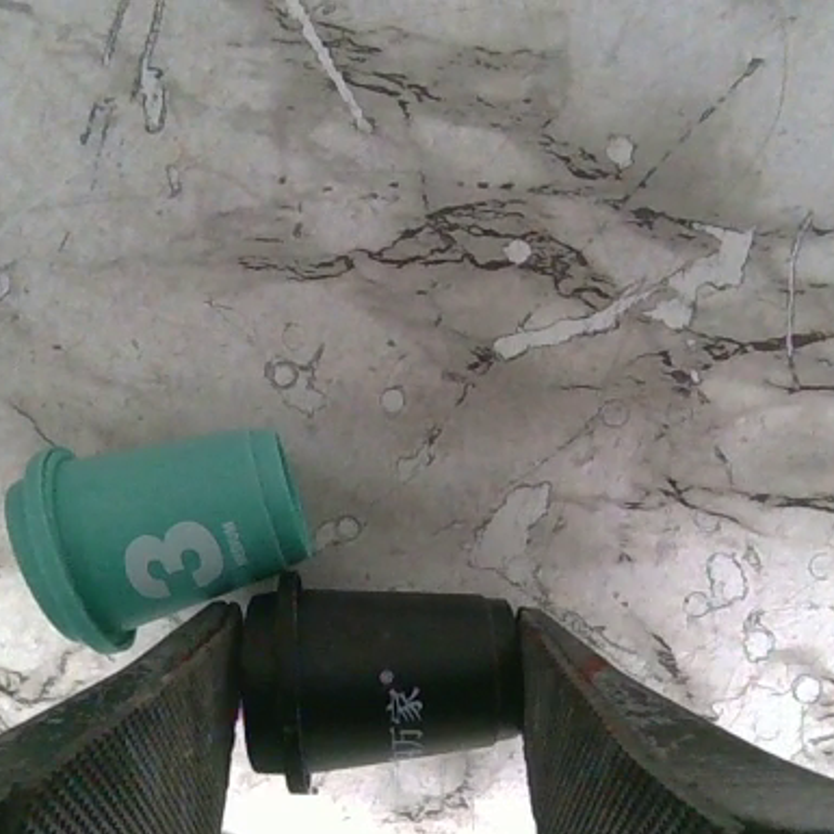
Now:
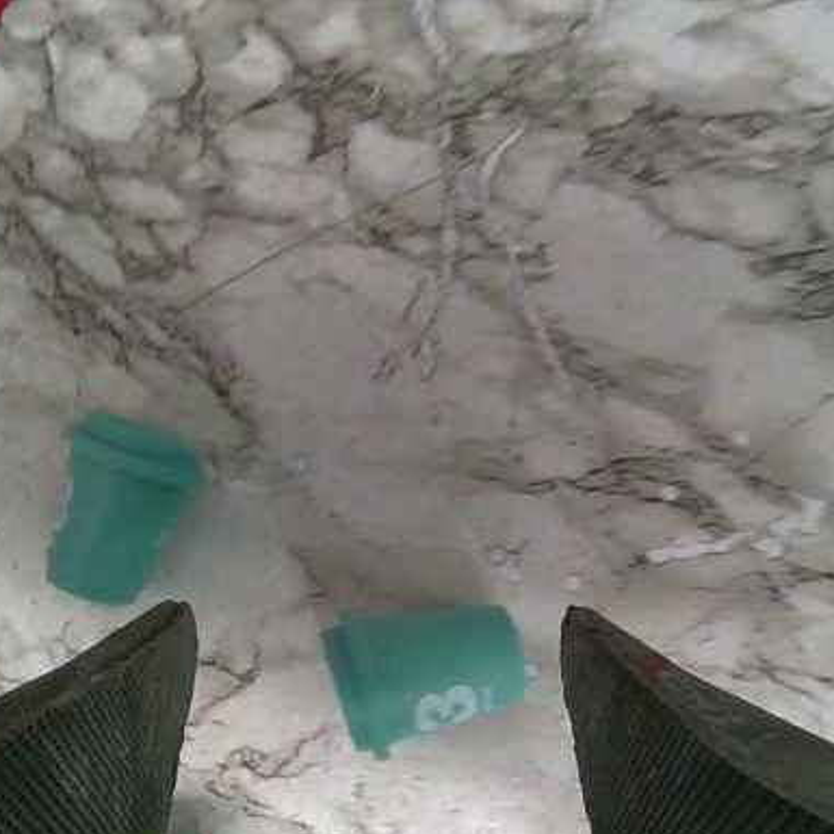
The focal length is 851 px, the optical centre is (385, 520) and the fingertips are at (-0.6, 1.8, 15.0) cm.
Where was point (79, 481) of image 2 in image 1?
out of view
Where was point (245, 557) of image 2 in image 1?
out of view
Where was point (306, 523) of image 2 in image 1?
[25, 363]
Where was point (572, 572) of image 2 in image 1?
[390, 386]
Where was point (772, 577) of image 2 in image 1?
[676, 358]
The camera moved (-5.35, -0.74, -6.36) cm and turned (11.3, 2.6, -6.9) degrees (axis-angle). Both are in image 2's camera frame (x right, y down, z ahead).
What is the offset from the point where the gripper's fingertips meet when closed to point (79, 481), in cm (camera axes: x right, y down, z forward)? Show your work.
Same point in image 1: out of view, so can't triangulate
Estimated depth ≈ 20.1 cm
Right of the camera = (x − centre x) × depth / focal length = (79 − 385) × 20.1 / 851 = -7.2 cm
Down from the camera = (y − centre y) × depth / focal length = (481 − 520) × 20.1 / 851 = -0.9 cm
From the fingertips = (right, down, depth) − fingertips = (-7.2, -0.9, 20.1) − (-0.6, 1.8, 15.0) = (-6.6, -2.7, 5.1) cm
Is that point where the fingertips would close? no
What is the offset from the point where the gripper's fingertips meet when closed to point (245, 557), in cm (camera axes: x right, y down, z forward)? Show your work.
Same point in image 1: out of view, so can't triangulate
Estimated depth ≈ 22.6 cm
Right of the camera = (x − centre x) × depth / focal length = (245 − 385) × 22.6 / 851 = -3.7 cm
Down from the camera = (y − centre y) × depth / focal length = (557 − 520) × 22.6 / 851 = 1.0 cm
From the fingertips = (right, down, depth) − fingertips = (-3.7, 1.0, 22.6) − (-0.6, 1.8, 15.0) = (-3.1, -0.8, 7.6) cm
Is that point where the fingertips would close? no
